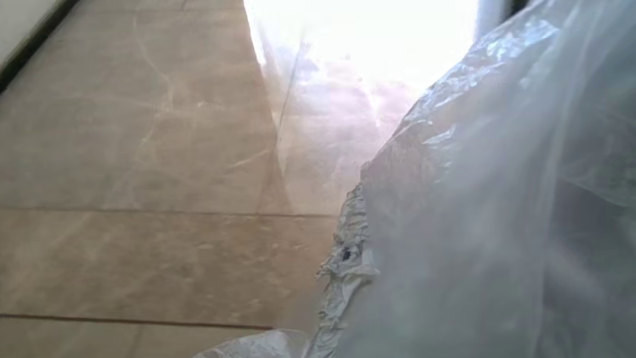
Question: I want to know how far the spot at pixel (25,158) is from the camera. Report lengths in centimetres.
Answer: 121.8 cm

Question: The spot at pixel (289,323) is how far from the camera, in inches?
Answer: 33.1 in

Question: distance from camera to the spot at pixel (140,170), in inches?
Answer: 45.3 in

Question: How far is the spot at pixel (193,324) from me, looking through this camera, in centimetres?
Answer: 86.3 cm

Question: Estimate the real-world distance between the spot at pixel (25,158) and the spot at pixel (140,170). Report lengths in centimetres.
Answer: 29.0 cm

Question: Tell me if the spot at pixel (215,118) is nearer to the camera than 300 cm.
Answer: Yes

